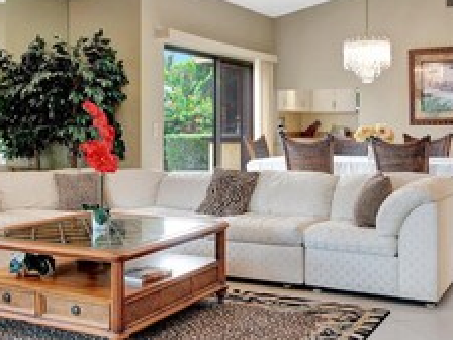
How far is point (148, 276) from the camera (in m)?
3.570
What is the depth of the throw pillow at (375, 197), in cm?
443.4
